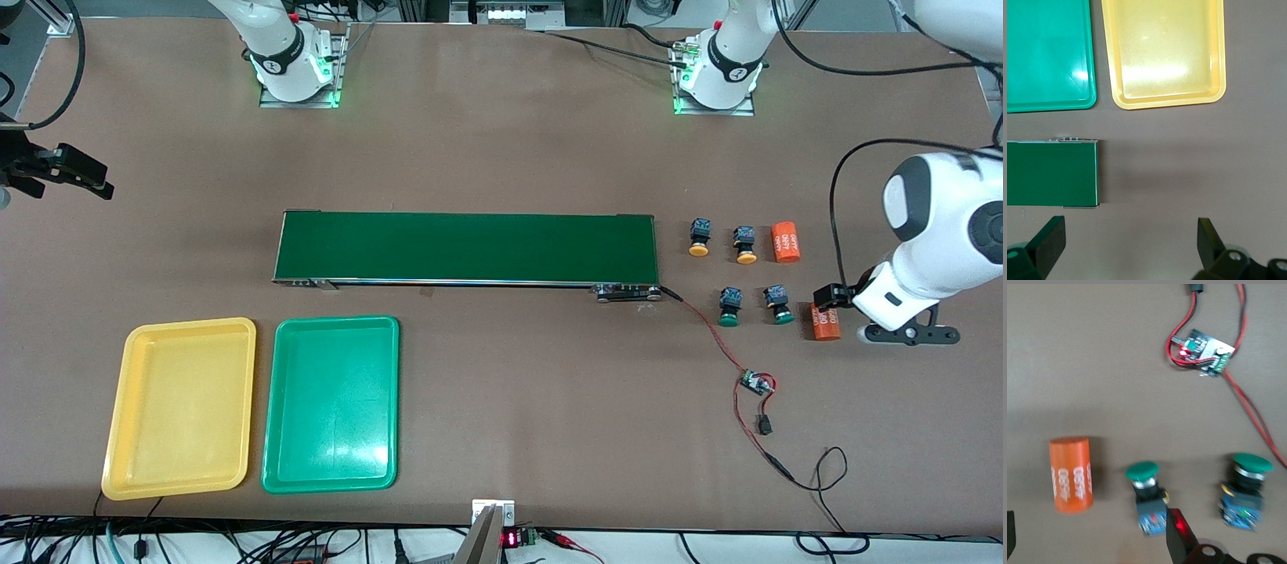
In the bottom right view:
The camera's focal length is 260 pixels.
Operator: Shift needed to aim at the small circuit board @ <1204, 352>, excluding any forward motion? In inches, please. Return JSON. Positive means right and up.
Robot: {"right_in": 4.5, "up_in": 4.8}
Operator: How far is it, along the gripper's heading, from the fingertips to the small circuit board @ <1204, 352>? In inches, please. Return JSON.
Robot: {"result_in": 5.1}
